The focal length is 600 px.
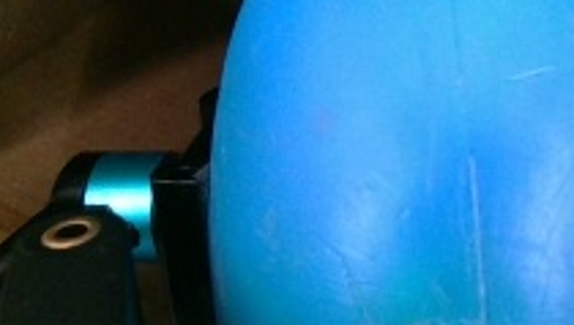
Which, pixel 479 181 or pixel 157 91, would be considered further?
pixel 157 91

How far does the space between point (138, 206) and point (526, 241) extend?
0.05 meters

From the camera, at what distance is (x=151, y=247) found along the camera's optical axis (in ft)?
0.29

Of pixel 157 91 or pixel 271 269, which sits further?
pixel 157 91

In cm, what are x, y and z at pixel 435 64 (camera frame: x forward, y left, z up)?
(6.5, -1.7, 1.1)

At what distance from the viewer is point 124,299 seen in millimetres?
67

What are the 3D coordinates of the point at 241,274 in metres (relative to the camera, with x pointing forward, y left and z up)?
(0.072, 0.005, -0.013)

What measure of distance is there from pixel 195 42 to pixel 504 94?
139mm

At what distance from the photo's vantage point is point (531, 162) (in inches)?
2.47

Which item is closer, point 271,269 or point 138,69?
point 271,269

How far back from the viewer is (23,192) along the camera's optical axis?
0.10m

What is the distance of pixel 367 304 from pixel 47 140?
77 mm

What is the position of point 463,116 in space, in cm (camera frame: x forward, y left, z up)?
(6.4, -2.0, 0.5)

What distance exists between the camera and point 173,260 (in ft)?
0.29

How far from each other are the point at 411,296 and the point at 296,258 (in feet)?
0.04

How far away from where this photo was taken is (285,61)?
0.07 meters

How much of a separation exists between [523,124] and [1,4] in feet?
0.28

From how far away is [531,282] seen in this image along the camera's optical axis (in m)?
0.06

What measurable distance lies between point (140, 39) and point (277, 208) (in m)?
0.12

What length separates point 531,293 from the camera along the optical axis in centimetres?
6.1

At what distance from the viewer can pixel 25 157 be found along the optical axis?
0.11 m
